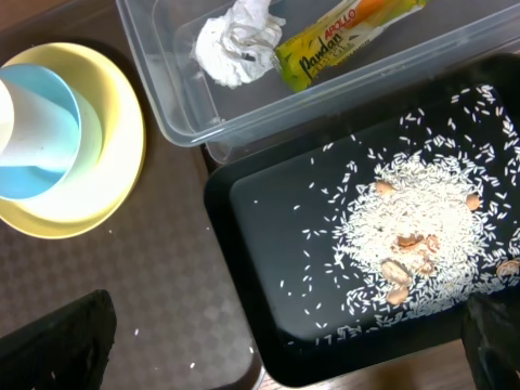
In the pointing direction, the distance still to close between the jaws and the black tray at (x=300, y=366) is 14 centimeters.
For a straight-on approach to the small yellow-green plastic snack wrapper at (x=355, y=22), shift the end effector 6 centimeters to the right and 8 centimeters up.
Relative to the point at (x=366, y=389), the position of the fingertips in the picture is higher.
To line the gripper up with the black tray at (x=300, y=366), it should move 1 centimeter to the right and 19 centimeters down.
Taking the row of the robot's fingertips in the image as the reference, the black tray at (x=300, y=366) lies below it.
